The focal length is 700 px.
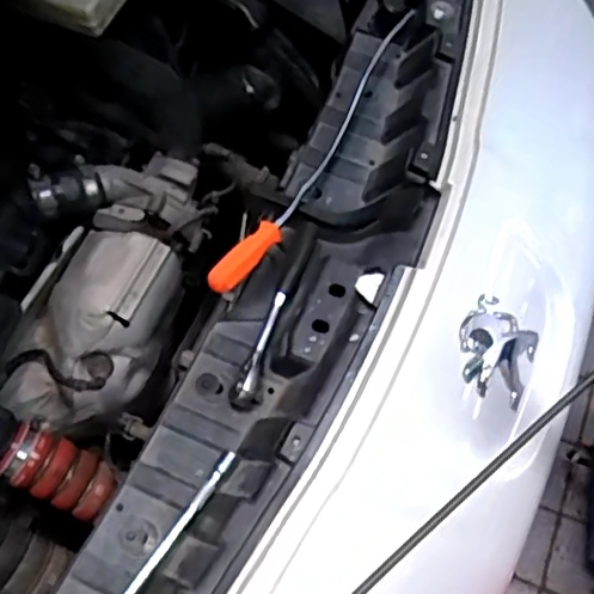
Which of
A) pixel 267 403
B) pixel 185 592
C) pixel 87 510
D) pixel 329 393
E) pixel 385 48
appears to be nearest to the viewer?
pixel 185 592

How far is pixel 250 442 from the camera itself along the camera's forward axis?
61.4cm

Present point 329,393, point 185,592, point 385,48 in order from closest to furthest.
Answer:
point 185,592 < point 329,393 < point 385,48

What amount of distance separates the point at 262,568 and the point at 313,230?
12.99 inches

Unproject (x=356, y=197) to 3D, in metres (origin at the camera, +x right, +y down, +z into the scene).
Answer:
(0.064, -0.106, 0.747)

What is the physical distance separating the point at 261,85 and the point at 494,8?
34.7 centimetres

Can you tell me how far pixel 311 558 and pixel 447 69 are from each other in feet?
1.677

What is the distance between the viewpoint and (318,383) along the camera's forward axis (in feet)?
1.937

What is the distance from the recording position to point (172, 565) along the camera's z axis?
1.908 feet

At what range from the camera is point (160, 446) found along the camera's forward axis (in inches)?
24.84

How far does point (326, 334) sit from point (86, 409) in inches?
13.36

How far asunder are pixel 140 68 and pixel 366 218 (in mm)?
368

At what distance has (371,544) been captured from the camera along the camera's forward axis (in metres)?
0.552

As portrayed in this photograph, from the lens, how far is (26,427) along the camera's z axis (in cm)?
71.2

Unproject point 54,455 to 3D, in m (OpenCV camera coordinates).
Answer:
(-0.250, 0.164, 0.717)

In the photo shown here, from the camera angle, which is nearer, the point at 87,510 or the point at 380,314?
the point at 380,314

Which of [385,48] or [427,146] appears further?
[385,48]

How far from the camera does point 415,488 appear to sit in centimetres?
57.2

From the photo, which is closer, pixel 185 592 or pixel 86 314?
pixel 185 592

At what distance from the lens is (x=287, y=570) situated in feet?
1.751

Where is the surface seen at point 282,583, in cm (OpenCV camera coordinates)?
(-1.1, 22.2, 53.0)

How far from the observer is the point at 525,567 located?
133.3 centimetres

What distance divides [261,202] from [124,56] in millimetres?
286
